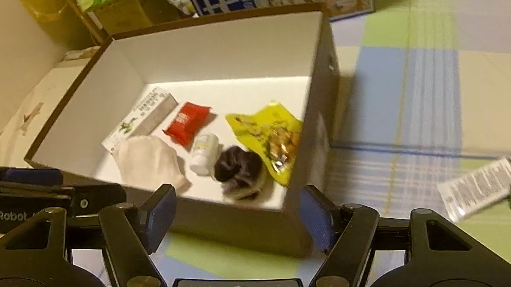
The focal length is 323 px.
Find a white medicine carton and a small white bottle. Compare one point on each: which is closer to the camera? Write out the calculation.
White medicine carton: pixel (144, 118), depth ≈ 45.3 cm
Small white bottle: pixel (204, 153), depth ≈ 37.6 cm
Compare the depths: 37.6 < 45.3
Closer to the camera: small white bottle
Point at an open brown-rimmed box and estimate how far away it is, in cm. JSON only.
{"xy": [221, 52], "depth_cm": 44.0}
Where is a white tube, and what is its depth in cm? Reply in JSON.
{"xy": [497, 178], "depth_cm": 23.5}
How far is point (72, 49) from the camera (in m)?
1.600
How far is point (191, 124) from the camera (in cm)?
42.4
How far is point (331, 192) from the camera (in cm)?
31.4
